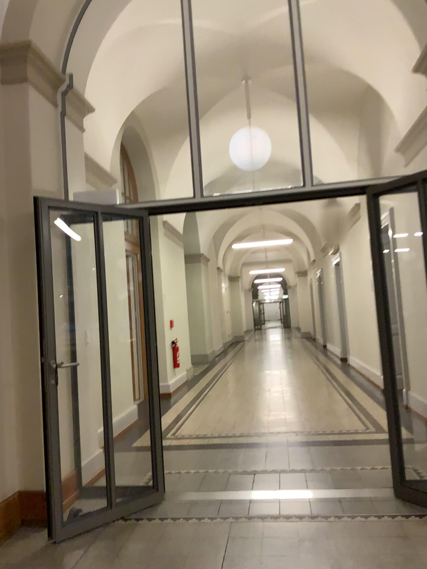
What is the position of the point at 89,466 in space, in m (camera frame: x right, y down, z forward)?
(-1.00, 1.52, 3.82)

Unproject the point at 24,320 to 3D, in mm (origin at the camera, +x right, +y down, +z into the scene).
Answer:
(-1295, 288, 3254)

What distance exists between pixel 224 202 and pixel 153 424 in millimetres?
1671

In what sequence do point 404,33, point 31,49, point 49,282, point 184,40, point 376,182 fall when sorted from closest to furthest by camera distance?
point 49,282 → point 376,182 → point 31,49 → point 184,40 → point 404,33

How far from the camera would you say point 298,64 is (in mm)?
3555

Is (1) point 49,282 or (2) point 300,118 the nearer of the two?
(1) point 49,282

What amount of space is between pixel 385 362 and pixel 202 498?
1589 mm

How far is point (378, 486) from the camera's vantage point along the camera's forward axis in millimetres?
3301

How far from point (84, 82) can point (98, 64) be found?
20 centimetres

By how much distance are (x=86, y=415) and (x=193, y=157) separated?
7.49 feet

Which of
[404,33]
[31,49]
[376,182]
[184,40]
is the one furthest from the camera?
[404,33]

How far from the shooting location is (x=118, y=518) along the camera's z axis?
9.92ft

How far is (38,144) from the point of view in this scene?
11.6 feet

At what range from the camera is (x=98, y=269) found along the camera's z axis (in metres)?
3.55

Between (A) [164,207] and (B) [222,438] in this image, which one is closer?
(A) [164,207]

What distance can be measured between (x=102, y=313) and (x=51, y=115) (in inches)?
62.7

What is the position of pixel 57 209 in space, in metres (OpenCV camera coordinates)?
(-1.02, -0.46, 3.11)

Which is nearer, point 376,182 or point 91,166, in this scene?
point 376,182

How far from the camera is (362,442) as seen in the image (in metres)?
4.35

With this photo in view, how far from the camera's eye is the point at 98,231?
3291 mm

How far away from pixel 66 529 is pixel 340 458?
224 cm

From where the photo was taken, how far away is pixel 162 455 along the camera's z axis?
4.33 meters

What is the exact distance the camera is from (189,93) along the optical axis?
3646 millimetres
